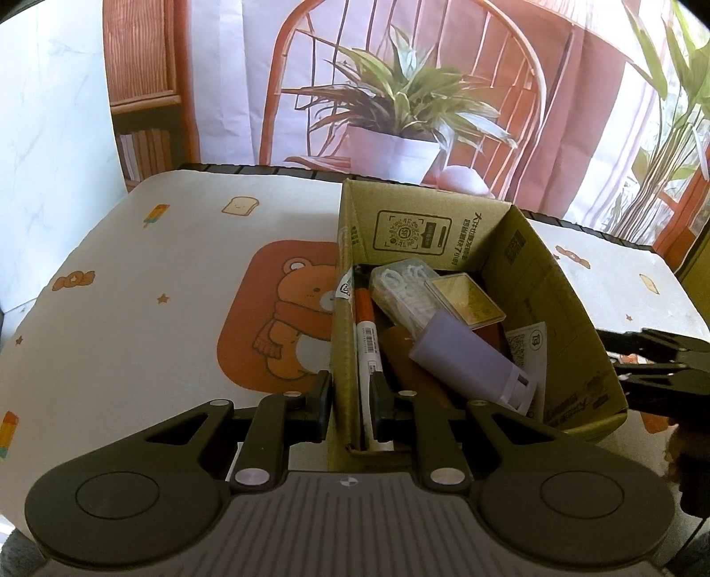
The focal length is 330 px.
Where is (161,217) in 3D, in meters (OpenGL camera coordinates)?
(-0.246, 0.109, -0.364)

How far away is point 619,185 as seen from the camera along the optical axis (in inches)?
16.35

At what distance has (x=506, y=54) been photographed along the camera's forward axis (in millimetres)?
317

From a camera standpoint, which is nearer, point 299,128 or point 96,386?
point 96,386

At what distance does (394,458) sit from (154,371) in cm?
20.5

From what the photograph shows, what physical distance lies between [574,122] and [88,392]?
673 mm

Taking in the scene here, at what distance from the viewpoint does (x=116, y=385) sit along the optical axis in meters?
0.206

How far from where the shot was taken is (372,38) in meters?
0.337

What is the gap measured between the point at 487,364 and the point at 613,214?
0.532 m

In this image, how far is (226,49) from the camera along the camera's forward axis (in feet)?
1.151

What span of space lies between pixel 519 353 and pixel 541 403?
48 mm

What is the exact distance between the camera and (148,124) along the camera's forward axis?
43.7 cm

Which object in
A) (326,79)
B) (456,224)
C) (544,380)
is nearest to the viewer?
(544,380)

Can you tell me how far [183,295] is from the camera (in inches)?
11.00

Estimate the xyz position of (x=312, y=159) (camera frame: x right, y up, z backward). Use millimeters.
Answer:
(-64, 227, -487)

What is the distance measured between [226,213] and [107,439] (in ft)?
0.962

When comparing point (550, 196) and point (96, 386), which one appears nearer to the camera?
point (96, 386)

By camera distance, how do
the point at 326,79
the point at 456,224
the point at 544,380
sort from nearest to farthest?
the point at 544,380 < the point at 456,224 < the point at 326,79

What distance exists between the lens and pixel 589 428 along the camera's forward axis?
116mm

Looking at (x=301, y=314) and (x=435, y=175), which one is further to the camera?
(x=435, y=175)

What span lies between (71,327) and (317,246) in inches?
10.80

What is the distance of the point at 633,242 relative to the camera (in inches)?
19.53

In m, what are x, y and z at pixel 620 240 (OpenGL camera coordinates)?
(0.539, 0.125, -0.493)
